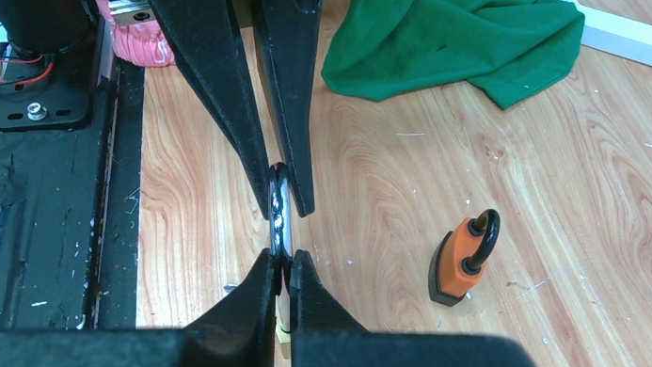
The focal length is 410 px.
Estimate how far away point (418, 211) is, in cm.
29.3
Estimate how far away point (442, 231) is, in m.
0.286
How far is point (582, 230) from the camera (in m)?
0.291
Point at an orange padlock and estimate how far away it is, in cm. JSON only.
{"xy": [465, 247], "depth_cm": 23.5}
